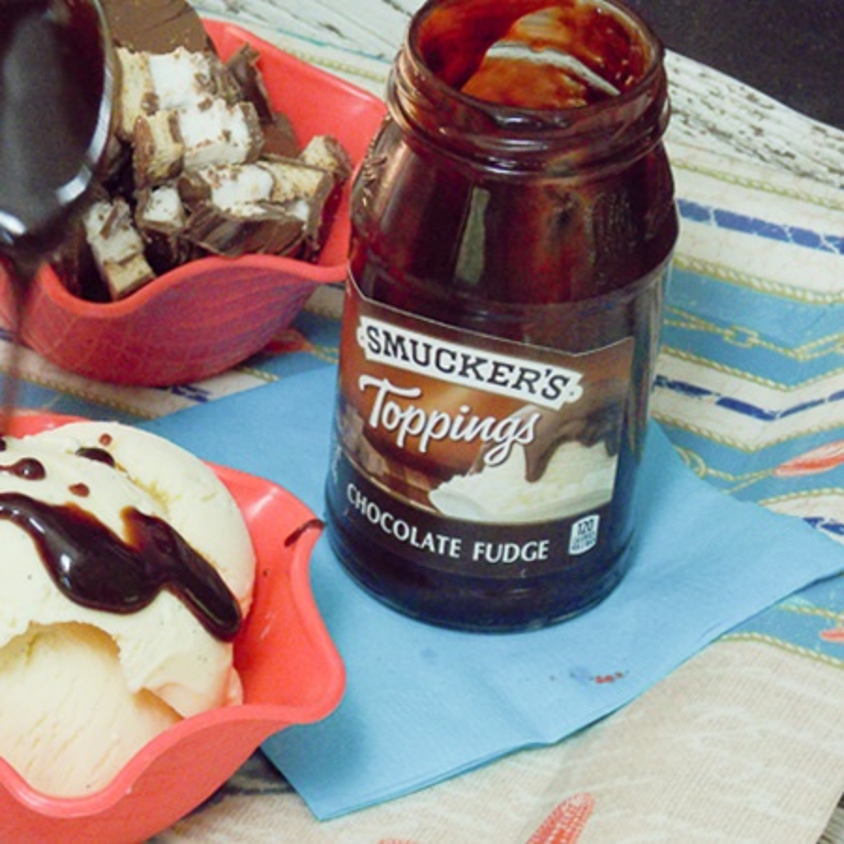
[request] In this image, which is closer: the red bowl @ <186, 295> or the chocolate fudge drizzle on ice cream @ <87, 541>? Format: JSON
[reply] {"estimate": "chocolate fudge drizzle on ice cream"}
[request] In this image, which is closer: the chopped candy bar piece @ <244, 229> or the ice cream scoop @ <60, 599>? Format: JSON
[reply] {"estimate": "ice cream scoop"}
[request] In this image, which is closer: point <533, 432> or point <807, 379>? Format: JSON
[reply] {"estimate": "point <533, 432>"}
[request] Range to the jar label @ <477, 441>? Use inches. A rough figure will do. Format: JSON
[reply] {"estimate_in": 20}
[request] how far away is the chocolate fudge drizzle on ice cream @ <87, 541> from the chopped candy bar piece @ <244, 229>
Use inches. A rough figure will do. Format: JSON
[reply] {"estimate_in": 4}
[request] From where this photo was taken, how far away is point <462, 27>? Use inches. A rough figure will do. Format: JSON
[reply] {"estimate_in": 20}
